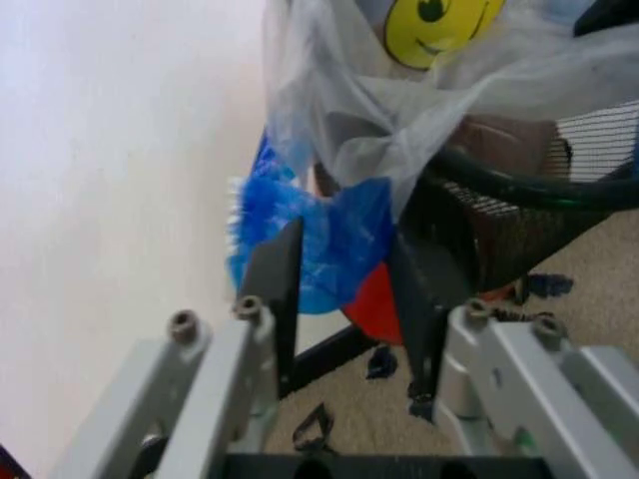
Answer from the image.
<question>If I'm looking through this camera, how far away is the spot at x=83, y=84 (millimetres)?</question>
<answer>I'd say 405 mm.</answer>
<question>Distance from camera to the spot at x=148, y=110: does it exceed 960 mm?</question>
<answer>no</answer>
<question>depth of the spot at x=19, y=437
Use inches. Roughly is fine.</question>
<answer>Depth: 21 in.</answer>
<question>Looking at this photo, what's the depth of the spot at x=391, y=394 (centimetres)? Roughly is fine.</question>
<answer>Looks like 49 cm.</answer>
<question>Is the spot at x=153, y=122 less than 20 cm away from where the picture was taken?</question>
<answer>no</answer>
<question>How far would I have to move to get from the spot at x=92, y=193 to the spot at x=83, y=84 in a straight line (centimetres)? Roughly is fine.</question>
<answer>roughly 11 cm</answer>
